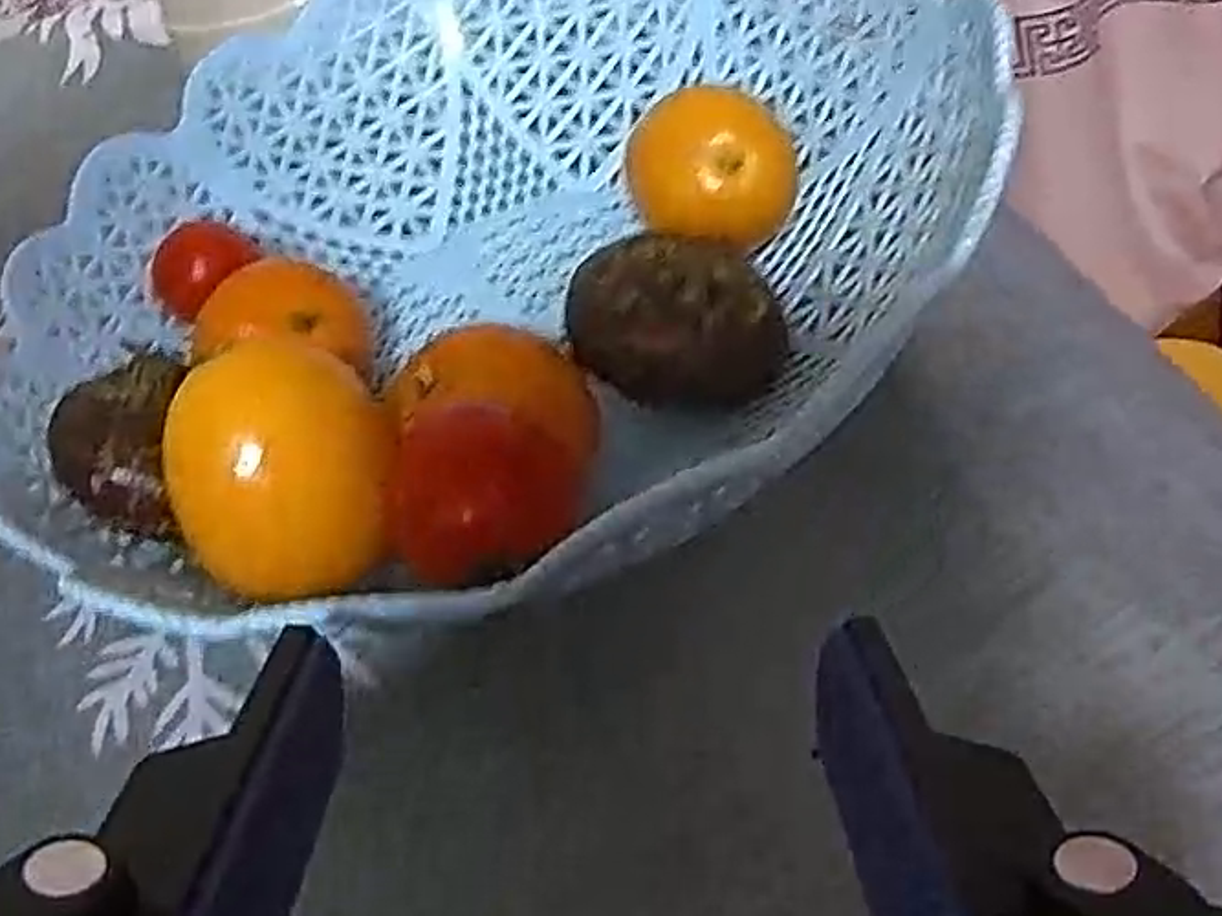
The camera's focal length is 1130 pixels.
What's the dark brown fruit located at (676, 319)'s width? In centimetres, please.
3.9 cm
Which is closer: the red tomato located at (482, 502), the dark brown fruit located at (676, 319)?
the red tomato
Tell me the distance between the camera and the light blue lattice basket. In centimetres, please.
29.7 cm
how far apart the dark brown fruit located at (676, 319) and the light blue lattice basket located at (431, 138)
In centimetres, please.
12.6 cm
